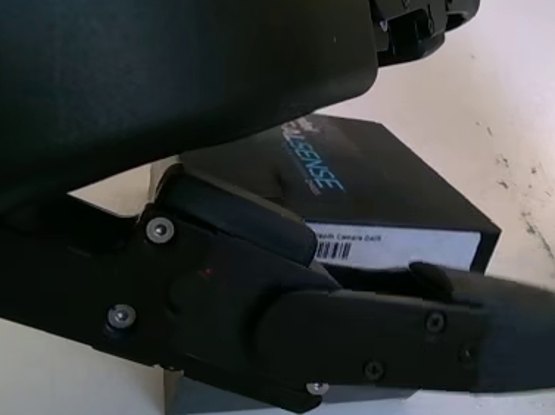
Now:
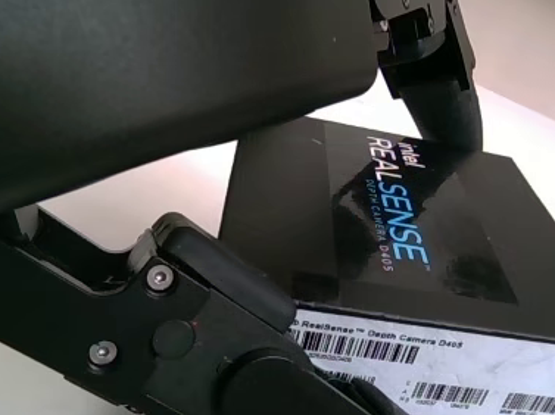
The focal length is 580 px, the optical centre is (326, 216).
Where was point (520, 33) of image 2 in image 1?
out of view
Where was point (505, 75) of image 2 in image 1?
out of view
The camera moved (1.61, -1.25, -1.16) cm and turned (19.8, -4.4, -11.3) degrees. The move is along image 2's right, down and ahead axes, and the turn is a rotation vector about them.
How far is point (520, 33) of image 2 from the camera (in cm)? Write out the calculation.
Same point in image 1: out of view, so can't triangulate
Depth: about 54.4 cm
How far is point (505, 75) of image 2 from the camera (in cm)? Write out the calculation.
Same point in image 1: out of view, so can't triangulate
Depth: about 57.9 cm
